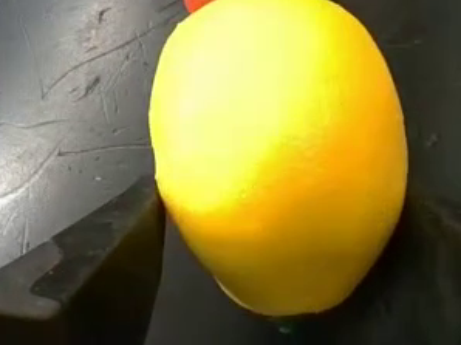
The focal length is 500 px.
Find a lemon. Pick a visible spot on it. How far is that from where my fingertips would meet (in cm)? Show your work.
Where the fingertips would meet: pixel (279, 197), depth ≈ 11.0 cm
Lemon: pixel (279, 121), depth ≈ 8.5 cm
Forward = object depth - fingertip depth = 8.5 - 11.0 = -2.5 cm
Right of the fingertips ≈ -0.2 cm
Down from the fingertips ≈ -1.7 cm
Distance = sqrt(forward^2 + right^2 + down^2) = sqrt((-2.5)^2 + (-0.2)^2 + (-1.7)^2) = 3.0 cm
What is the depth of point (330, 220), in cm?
8.6
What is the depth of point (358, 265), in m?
0.093
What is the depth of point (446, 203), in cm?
9.0
